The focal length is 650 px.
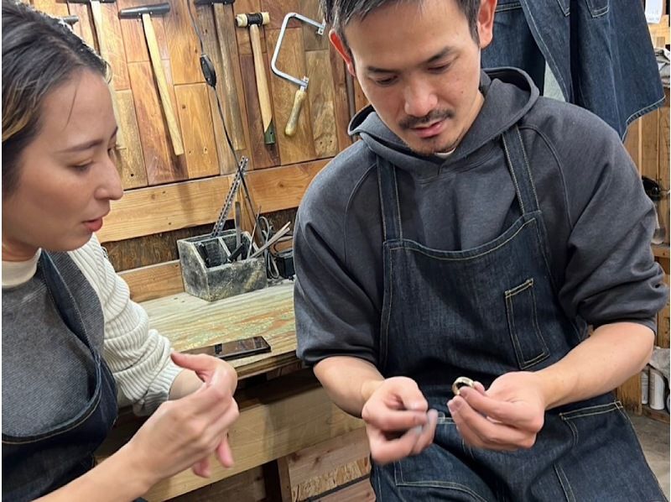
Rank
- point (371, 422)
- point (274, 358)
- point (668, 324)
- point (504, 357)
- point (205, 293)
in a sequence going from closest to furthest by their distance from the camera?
point (371, 422) → point (504, 357) → point (274, 358) → point (205, 293) → point (668, 324)

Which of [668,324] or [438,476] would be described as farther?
[668,324]

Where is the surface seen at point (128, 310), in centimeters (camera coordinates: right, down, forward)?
(-39, 11, 124)

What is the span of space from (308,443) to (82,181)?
0.88 meters

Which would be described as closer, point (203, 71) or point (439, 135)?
point (439, 135)

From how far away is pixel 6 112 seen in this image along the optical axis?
829 millimetres

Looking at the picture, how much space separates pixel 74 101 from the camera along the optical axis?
878 mm

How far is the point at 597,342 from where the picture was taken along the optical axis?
42.0 inches

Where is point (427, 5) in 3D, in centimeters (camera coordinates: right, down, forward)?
(13, -36, 94)

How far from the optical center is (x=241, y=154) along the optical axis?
2051mm

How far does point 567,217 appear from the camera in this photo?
1.10 m

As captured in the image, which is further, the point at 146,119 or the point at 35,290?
the point at 146,119

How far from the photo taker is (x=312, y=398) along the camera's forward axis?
59.1 inches

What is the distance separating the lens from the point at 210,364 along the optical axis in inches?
40.5

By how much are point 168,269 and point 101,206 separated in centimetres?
106

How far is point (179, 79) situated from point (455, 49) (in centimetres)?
116

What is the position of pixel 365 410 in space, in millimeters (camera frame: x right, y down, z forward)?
(44, 235, 963)

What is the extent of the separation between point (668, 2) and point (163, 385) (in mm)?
2142

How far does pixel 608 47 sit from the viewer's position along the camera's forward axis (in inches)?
53.8

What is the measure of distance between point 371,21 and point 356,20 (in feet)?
0.08

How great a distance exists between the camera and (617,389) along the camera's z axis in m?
2.73

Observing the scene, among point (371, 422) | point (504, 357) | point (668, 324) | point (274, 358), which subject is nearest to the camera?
point (371, 422)

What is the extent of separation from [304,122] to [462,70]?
3.87ft
